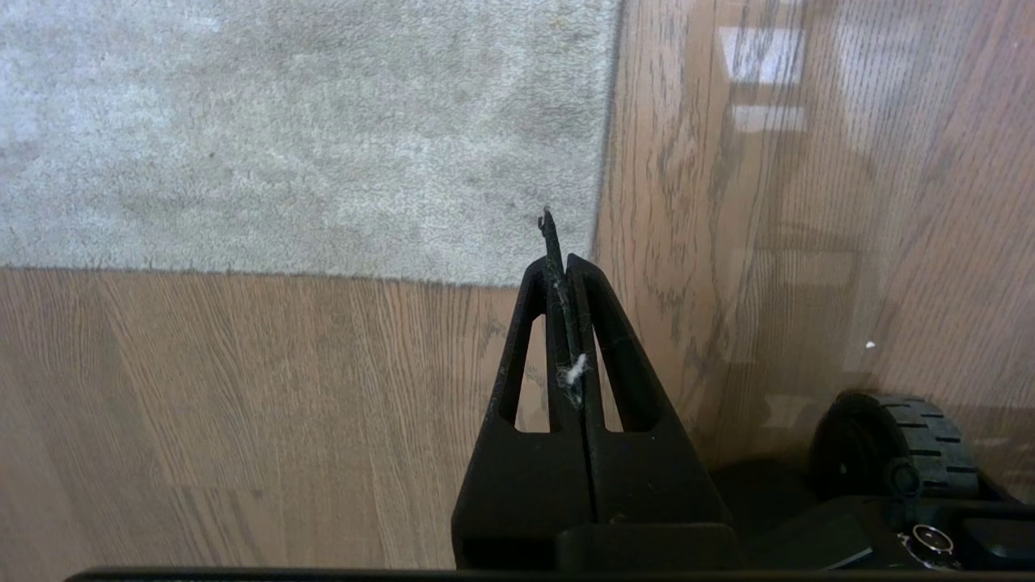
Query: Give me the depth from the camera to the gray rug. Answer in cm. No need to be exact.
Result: roughly 44cm
